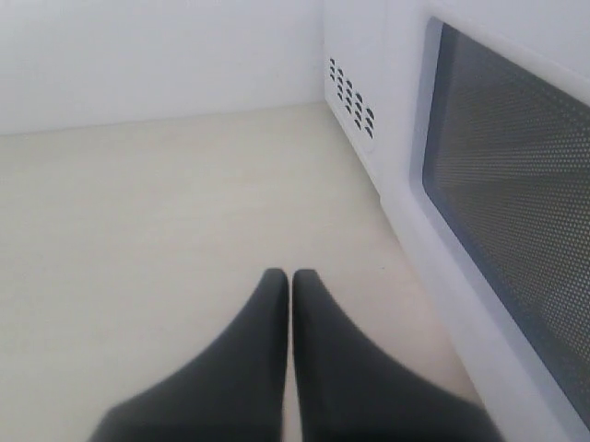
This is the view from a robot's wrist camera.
| deeper object, the spot at (x=134, y=273) vs the spot at (x=101, y=371) | spot at (x=134, y=273) |
| deeper object, the spot at (x=60, y=197) vs the spot at (x=108, y=281) | spot at (x=60, y=197) |
| deeper object, the spot at (x=104, y=148) vs the spot at (x=213, y=191) | spot at (x=104, y=148) |
